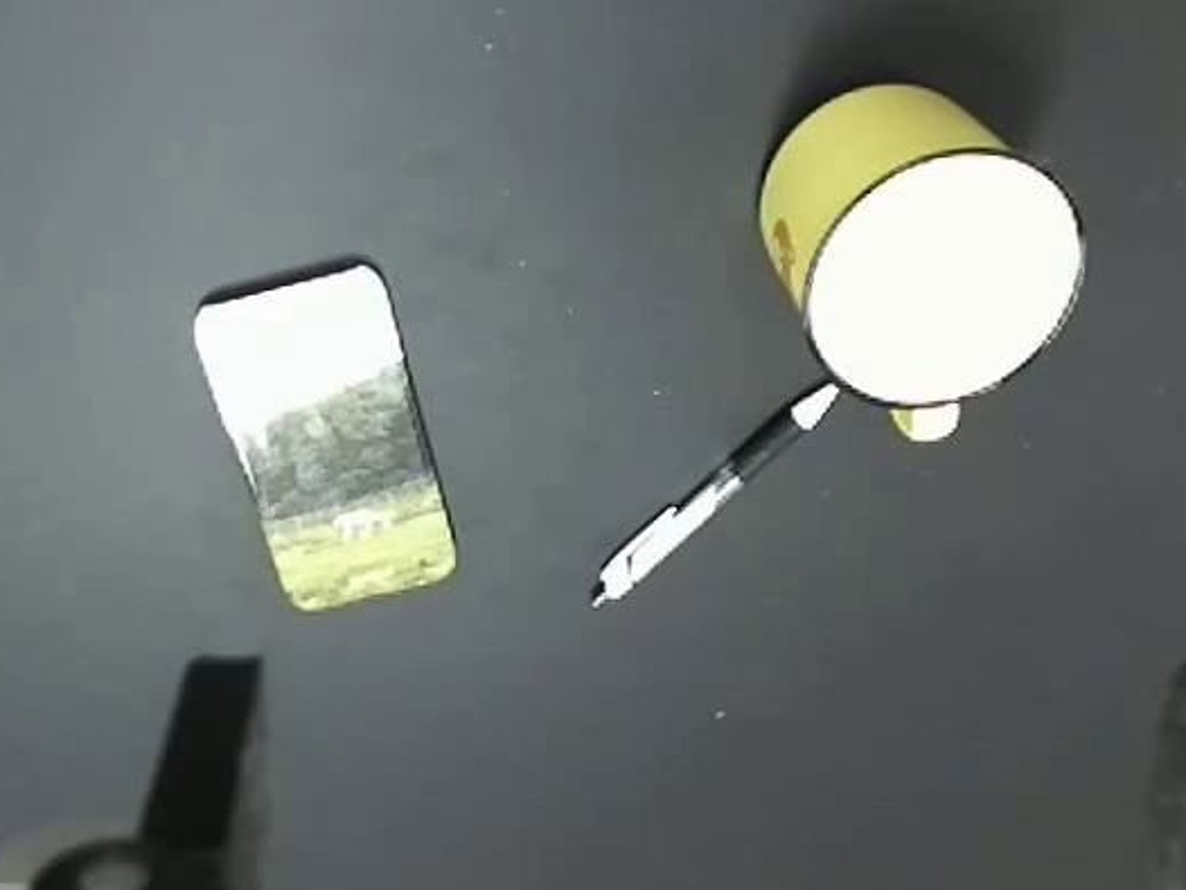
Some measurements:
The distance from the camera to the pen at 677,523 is 708 mm.
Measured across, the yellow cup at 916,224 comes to 118 mm.
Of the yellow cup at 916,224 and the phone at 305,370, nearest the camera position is the yellow cup.
